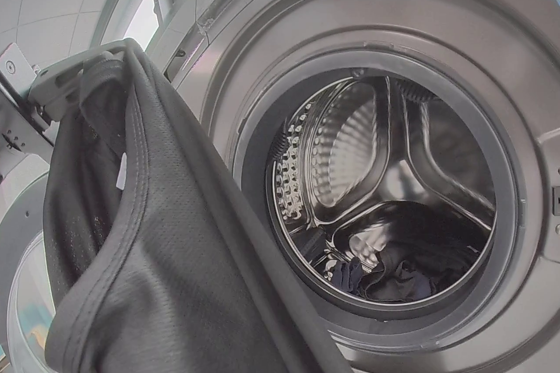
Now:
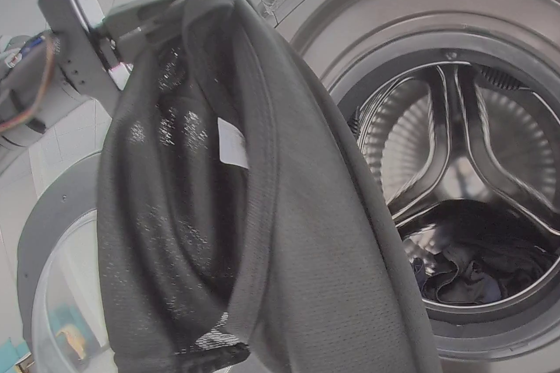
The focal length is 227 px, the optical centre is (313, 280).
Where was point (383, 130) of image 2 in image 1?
[334, 131]
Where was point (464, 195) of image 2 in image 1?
[406, 196]
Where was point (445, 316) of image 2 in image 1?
[373, 313]
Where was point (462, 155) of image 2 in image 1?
[402, 158]
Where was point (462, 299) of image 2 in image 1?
[392, 296]
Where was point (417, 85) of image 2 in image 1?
[364, 88]
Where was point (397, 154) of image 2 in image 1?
[349, 154]
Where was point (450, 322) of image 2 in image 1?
[377, 319]
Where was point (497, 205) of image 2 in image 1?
[438, 206]
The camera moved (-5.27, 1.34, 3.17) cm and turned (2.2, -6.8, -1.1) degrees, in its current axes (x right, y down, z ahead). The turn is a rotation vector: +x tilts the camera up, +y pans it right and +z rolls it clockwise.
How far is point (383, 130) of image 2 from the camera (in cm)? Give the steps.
In image 1: (334, 131)
Lens distortion: too large to triangulate
Depth by eye: about 43.4 cm
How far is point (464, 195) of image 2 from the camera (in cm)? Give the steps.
In image 1: (406, 196)
Lens distortion: too large to triangulate
Depth by eye: about 37.0 cm
